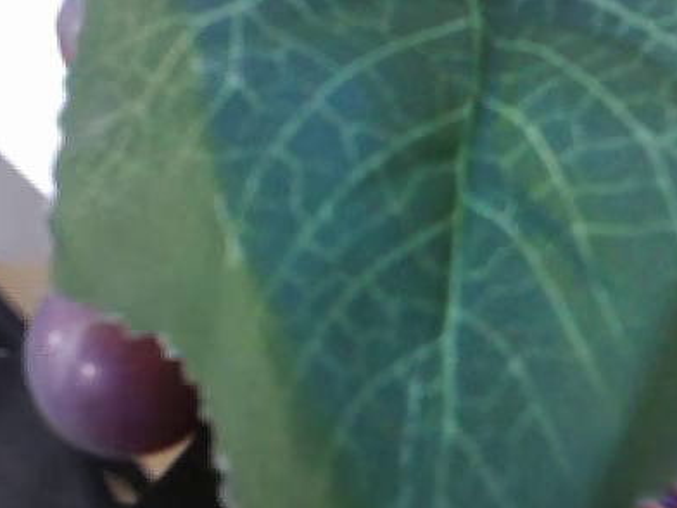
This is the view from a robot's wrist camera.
Q: How far into the scene is the green leaf at pixel (491, 239), counting from the camera?
A: 5.9 centimetres
B: 3.5 centimetres
C: 2.0 centimetres
D: 1.2 centimetres
A: A
Q: Estimate the distance that separates the point at (239, 44) and the green leaf at pixel (491, 239).
A: 4.8 centimetres
B: 2.3 centimetres
A: B
Q: how far apart the point at (92, 355) and the point at (206, 315)
A: 5.2 centimetres
B: 2.4 centimetres
A: B
Q: Compute the depth of the point at (88, 272) in camera coordinates.
A: 6.4 centimetres
B: 10.4 centimetres
A: A
Q: Which of these is closer to the viewer: the point at (92, 355) or the point at (487, 457)?
A: the point at (487, 457)
B: the point at (92, 355)
A: A
Q: Between the point at (206, 315) and the point at (130, 386), which is nearer the lens?
A: the point at (206, 315)
B: the point at (130, 386)
A: A
Q: How far does the camera sit from the point at (529, 161)?
A: 3.0 centimetres
B: 6.0 centimetres
A: B
